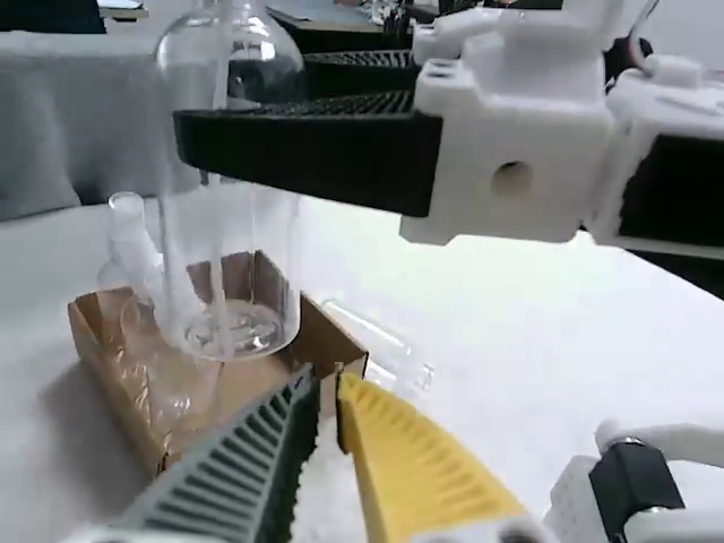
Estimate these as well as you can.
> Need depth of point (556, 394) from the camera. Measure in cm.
Somewhere near 41.8 centimetres.
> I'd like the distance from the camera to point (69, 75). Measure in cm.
Close to 45.4 centimetres.
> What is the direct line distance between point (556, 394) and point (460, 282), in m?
roughly 0.153 metres
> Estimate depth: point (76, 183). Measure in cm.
About 50.7 centimetres from the camera.
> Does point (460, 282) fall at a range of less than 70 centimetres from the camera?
yes
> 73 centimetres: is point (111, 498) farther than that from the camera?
no
